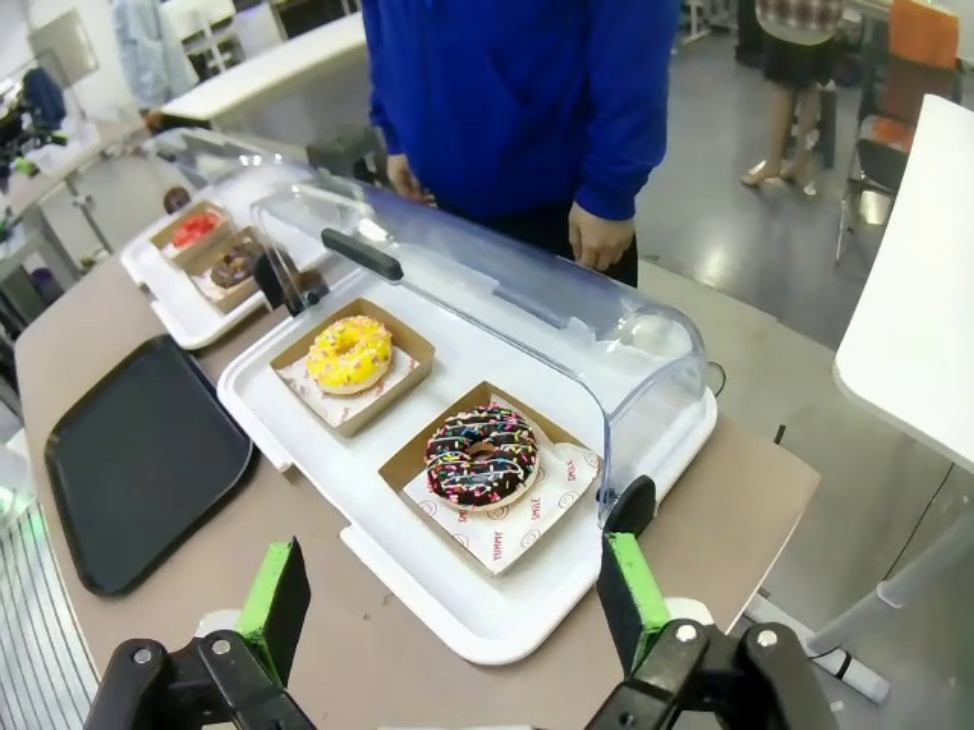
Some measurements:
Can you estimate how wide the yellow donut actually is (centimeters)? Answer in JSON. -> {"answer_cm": 9.0}
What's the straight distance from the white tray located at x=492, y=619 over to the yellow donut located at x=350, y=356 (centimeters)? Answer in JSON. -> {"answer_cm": 29.7}
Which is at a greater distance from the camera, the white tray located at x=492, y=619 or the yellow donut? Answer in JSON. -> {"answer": "yellow donut"}
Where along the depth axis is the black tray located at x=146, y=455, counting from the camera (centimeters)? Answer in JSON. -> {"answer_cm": 55.5}
